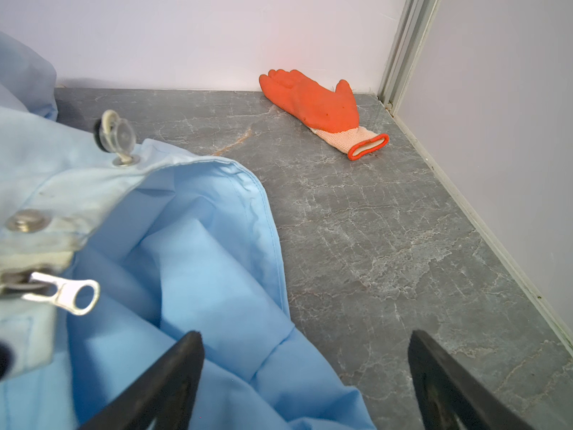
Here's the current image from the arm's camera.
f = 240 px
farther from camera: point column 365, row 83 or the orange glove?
point column 365, row 83
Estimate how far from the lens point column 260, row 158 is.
approx. 28 centimeters
